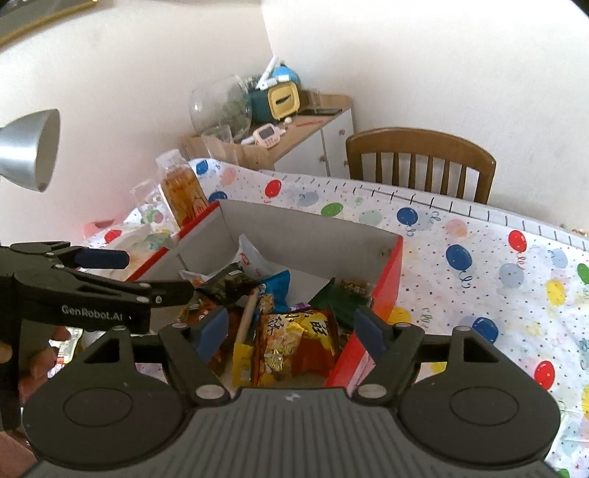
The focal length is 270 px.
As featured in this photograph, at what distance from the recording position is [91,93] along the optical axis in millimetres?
503

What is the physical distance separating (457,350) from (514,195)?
3.955ft

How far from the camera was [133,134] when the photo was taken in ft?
2.142

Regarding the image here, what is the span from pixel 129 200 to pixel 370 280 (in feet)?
2.318

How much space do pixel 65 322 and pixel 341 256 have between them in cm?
29.4

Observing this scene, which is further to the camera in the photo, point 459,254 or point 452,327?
point 459,254

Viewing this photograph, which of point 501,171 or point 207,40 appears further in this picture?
point 501,171

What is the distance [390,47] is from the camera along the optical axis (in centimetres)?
78.2

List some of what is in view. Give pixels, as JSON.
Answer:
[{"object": "silver lamp shade", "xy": [31, 147]}]

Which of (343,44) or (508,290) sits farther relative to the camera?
(343,44)

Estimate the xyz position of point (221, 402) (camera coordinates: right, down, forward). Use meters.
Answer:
(-0.015, 0.034, 0.052)

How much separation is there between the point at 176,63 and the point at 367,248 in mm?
835

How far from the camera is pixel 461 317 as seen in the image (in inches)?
11.24

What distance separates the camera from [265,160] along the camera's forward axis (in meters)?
0.681

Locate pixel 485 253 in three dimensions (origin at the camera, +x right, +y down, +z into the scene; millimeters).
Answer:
(298, 11, 348)

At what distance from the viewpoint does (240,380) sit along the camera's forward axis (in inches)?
10.18

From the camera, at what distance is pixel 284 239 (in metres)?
0.377

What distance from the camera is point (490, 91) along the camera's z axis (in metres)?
0.679
